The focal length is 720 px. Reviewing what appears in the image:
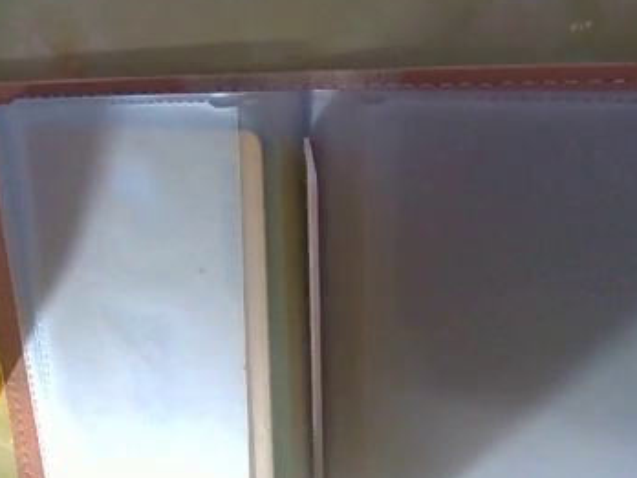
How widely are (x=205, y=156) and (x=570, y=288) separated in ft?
0.205

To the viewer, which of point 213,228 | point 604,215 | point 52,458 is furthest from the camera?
point 52,458

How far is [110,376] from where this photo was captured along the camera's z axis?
0.474ft

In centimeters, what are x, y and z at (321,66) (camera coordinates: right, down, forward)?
(0.0, -3.0, 12.5)

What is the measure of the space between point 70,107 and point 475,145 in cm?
7.5

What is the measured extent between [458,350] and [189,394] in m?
0.054

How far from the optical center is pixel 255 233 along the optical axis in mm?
121

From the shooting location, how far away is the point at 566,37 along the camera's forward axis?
0.108m

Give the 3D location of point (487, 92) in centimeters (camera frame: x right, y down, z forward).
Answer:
(2.4, -2.1, 10.5)

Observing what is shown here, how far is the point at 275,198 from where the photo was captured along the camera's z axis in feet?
0.391

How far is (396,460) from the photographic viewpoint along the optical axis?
0.123 meters

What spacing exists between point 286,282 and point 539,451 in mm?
49

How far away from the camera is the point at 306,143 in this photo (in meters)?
0.117

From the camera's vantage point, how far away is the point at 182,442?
139 mm

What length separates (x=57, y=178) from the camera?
0.139 meters

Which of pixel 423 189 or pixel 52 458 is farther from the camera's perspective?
pixel 52 458

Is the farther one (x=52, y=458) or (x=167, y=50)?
(x=52, y=458)

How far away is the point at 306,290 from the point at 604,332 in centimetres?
4.8

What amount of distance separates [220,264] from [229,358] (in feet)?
0.058

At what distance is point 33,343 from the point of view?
0.154 meters

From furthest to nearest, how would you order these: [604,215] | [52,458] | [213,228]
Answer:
1. [52,458]
2. [213,228]
3. [604,215]

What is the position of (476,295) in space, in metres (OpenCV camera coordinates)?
(0.025, 0.009, 0.111)
